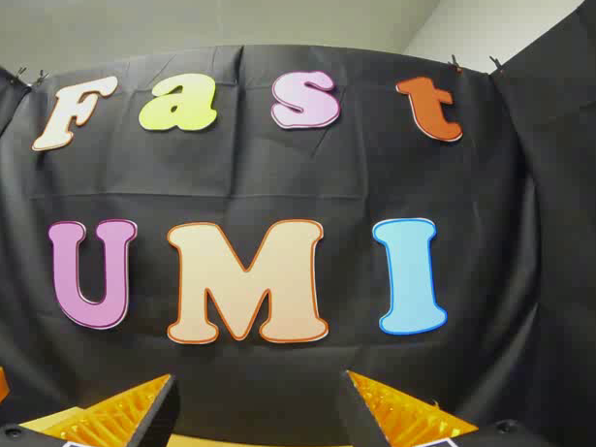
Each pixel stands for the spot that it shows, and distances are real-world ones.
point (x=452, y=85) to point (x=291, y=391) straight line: 1441 mm
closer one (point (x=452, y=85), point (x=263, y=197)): point (x=263, y=197)
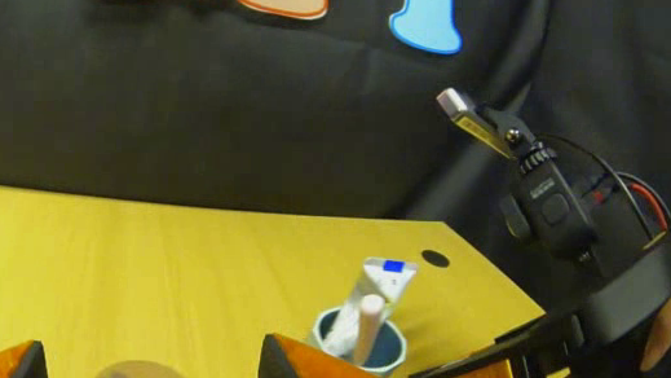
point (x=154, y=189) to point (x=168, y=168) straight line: 44 mm
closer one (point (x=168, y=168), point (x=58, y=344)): point (x=58, y=344)
